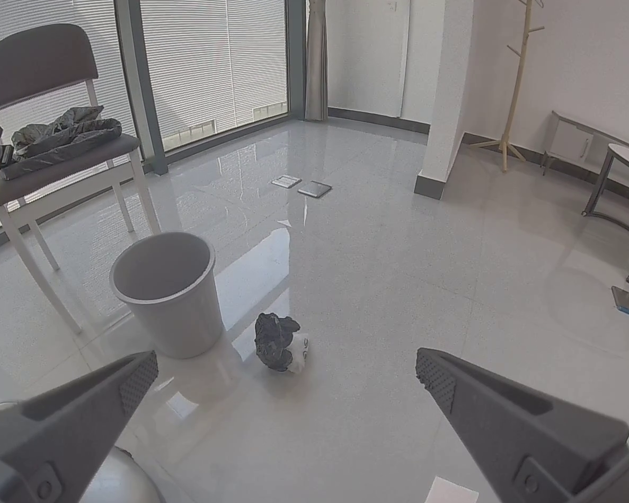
[request] Please give distance of the surface at (342, 130) from the surface at (458, 96). Tell me briefly.
[reply] 128.2 centimetres
[request] the surface at (458, 96) vs the surface at (418, 435), which is further away
Tell me briefly.
[reply] Probably the surface at (458, 96).
[request] Estimate the camera's range to the surface at (443, 145). Tell me briefly.
[reply] The surface at (443, 145) sits about 111.3 centimetres away.
[request] What's the additional depth of the surface at (205, 155) compared with the surface at (344, 234)? Tell me briefly.
[reply] Roughly 59.0 centimetres.
